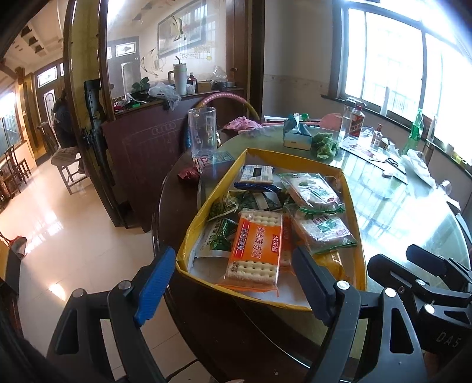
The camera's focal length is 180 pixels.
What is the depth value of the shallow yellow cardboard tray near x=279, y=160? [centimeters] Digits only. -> 39.6
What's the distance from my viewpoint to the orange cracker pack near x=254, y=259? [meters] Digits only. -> 0.188
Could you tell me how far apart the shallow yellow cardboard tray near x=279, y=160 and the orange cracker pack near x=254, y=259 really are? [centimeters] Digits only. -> 27.1
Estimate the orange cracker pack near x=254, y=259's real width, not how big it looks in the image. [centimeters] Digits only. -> 5.3
